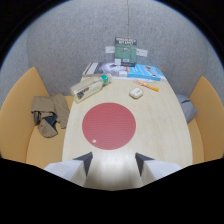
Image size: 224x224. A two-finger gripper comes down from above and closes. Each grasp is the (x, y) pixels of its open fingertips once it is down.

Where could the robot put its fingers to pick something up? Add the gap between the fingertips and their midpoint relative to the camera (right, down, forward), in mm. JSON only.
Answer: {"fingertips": [[130, 89], [142, 99]], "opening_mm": 77, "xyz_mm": [104, -78, 359]}

